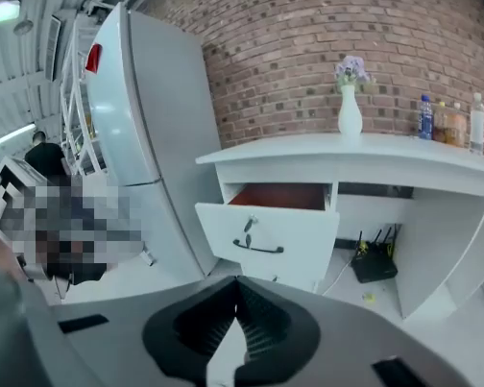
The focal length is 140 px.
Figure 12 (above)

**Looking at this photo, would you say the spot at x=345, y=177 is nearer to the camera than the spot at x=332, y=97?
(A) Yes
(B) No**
A

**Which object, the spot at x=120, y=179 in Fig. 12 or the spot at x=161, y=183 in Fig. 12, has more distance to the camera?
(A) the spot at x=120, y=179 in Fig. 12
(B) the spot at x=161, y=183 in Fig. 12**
A

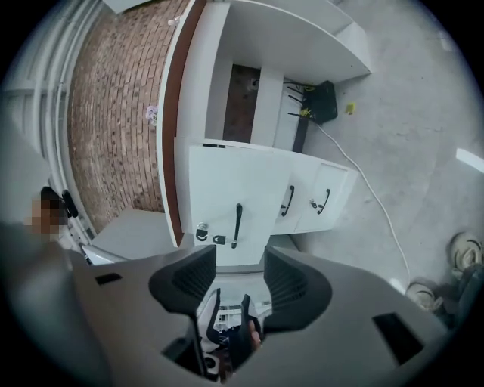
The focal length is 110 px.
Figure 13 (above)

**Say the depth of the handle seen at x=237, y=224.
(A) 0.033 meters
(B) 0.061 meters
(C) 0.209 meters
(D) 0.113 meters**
C

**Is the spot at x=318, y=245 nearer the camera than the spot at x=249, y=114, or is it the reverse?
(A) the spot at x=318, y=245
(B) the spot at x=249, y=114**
A

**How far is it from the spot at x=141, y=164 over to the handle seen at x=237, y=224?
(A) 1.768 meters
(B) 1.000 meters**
B

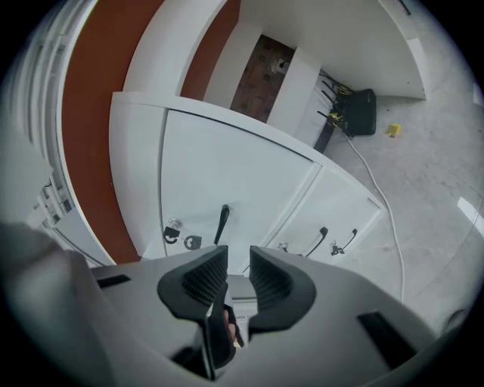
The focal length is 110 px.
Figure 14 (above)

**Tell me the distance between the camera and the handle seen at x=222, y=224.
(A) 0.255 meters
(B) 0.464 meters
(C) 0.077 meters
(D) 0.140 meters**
D

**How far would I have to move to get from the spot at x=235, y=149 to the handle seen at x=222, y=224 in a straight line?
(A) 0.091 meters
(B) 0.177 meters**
A

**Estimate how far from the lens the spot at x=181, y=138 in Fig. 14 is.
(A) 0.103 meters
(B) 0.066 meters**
A

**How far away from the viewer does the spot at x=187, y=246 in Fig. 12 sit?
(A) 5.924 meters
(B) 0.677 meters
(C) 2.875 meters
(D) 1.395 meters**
B

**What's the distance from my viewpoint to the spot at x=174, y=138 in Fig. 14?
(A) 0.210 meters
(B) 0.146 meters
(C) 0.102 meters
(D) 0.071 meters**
C

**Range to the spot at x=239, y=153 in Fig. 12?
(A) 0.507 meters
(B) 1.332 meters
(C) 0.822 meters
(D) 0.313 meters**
D

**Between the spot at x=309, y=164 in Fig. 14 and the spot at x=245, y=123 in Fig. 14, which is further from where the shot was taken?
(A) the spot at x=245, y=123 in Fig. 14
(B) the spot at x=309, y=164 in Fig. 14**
B

